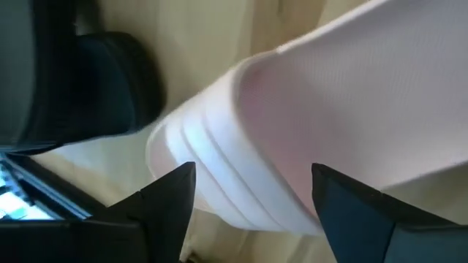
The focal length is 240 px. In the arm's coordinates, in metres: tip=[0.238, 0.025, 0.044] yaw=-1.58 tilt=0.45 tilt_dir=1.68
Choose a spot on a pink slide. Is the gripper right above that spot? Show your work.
Pink slide: pixel (346, 101)
Spot straight below the gripper: (286, 135)
Offset right in the picture: about 0.032 m
Offset up in the picture: about 0.024 m
Picture right, in the arm's axes = (cos(yaw), sin(yaw)) = (cos(-1.58), sin(-1.58)) = (-0.009, -1.000)
Picture up, in the arm's axes = (-sin(yaw), cos(yaw)) = (1.000, -0.009)
Move = offset right * picture right + offset up * picture up = 0.032 * (-0.009, -1.000) + 0.024 * (1.000, -0.009) = (0.024, -0.032) m
New position = tip + move = (0.238, 0.025) + (0.024, -0.032) = (0.262, -0.007) m
Distance to move = sqrt(0.024^2 + (-0.032)^2) = 0.040 m
Lined up (within 0.02 m)? 0.040 >= 0.02, so no
